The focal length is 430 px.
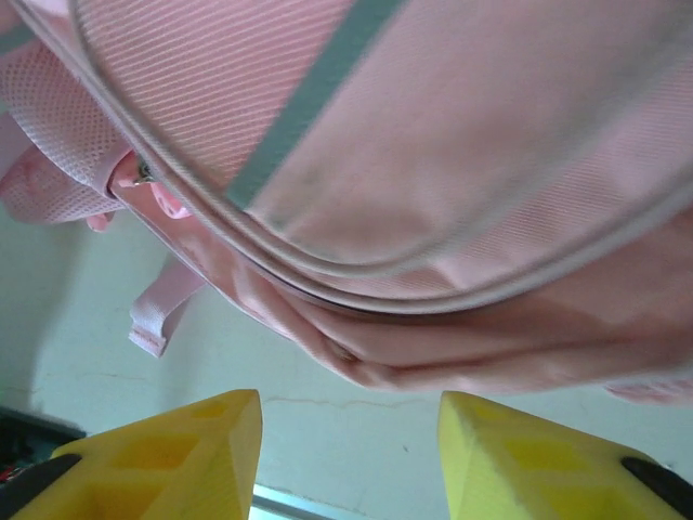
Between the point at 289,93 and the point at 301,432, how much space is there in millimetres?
207

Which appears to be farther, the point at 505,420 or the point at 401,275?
the point at 401,275

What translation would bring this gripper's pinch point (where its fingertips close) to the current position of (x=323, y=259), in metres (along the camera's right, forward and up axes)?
(-0.008, 0.042, 0.034)

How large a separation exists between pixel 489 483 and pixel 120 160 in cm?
21.2

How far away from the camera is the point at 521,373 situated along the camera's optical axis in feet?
0.452

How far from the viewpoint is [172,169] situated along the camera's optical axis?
0.465 ft

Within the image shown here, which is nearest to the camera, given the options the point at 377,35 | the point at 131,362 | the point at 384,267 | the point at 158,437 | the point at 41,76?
the point at 158,437

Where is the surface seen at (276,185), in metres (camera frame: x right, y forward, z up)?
(-0.020, 0.127, 0.022)

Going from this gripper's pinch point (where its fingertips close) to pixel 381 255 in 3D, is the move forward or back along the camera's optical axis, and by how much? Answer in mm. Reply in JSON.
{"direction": "forward", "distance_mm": 36}

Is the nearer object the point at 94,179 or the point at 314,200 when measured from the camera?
the point at 314,200

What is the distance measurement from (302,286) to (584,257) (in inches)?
3.54

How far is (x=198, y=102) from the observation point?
0.421 feet

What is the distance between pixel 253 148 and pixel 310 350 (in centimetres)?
7.8

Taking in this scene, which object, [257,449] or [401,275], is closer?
[257,449]

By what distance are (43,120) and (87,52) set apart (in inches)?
3.92

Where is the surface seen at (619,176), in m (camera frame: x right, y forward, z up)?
(0.071, 0.109, 0.022)

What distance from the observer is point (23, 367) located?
1.073ft

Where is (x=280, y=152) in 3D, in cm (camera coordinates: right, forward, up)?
(-1.8, 12.3, 3.1)

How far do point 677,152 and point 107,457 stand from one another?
0.443 feet

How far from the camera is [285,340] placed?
0.248 m

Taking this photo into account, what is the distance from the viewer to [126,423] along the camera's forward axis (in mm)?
304

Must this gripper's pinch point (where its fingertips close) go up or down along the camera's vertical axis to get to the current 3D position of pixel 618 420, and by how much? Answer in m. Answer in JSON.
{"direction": "down", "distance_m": 0.043}

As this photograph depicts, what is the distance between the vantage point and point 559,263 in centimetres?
12.2

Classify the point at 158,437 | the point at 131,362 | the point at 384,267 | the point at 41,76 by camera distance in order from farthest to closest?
the point at 131,362 → the point at 41,76 → the point at 384,267 → the point at 158,437

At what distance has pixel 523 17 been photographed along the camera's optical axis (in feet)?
0.316

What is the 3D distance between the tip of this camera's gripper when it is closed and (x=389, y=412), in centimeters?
15.4

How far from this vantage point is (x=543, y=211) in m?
0.117
